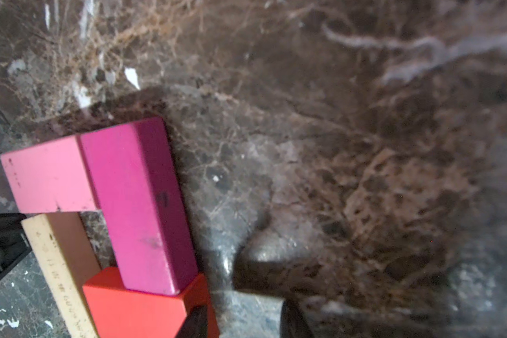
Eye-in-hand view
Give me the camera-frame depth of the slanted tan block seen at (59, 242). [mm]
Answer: 126
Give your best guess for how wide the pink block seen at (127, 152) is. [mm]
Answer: 31
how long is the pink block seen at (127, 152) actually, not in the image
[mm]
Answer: 59
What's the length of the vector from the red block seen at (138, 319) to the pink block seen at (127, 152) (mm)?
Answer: 67
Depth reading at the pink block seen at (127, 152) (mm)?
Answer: 89
